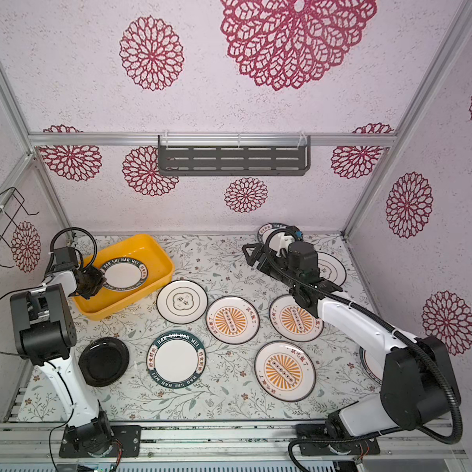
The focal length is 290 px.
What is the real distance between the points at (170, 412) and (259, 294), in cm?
49.0
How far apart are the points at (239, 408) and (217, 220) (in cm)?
73.6
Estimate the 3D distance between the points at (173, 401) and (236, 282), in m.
0.46
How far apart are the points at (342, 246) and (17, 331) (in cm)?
116.8
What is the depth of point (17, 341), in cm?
53.2
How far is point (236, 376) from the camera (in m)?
0.86
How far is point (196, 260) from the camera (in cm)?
115.7
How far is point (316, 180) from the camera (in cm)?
110.8
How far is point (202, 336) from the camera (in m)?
0.94
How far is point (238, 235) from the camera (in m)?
1.25
